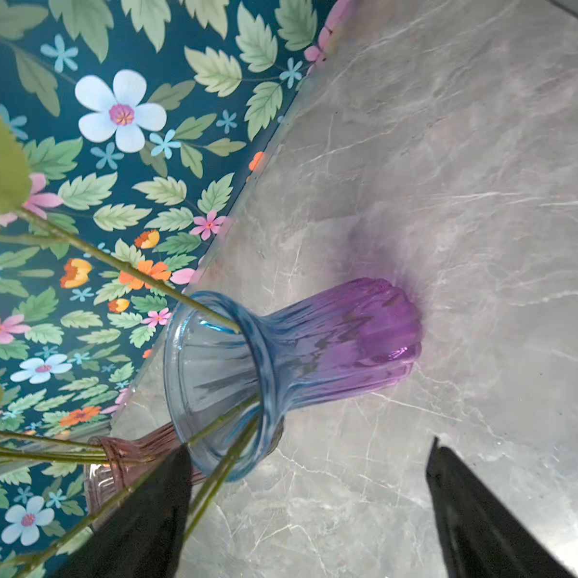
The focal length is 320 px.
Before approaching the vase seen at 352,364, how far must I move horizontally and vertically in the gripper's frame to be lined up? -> Right by 1.6 inches, then down by 3.2 inches.
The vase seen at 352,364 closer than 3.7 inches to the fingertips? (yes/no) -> No.
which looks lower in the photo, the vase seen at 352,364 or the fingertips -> The fingertips.
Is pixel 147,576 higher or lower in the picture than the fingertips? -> Lower.
